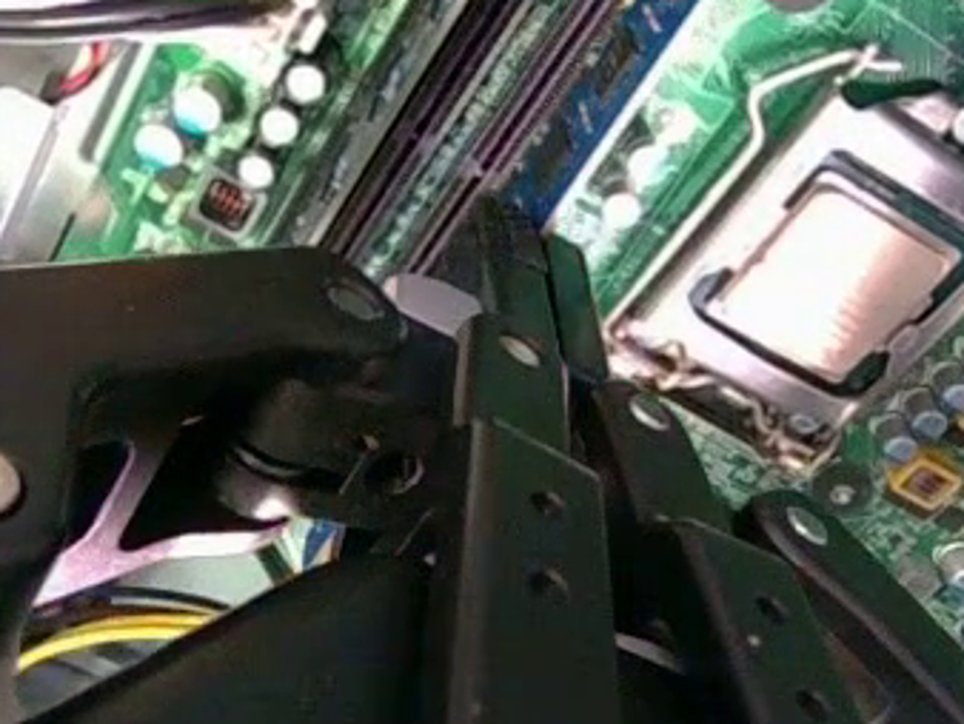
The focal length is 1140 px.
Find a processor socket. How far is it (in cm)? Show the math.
Pixel: (819, 272)
Endpoints: (694, 400), (950, 144)
Span in pixels = √((950 − 694)² + (400 − 144)²) = 362 px
Actual span ≈ 6.3 cm
Depth = focal length × actual span / span in pixels = 1140 × 6.3 / 362 = 19.8 cm
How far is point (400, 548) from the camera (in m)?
0.099
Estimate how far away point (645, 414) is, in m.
0.133
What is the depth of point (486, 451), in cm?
9.9
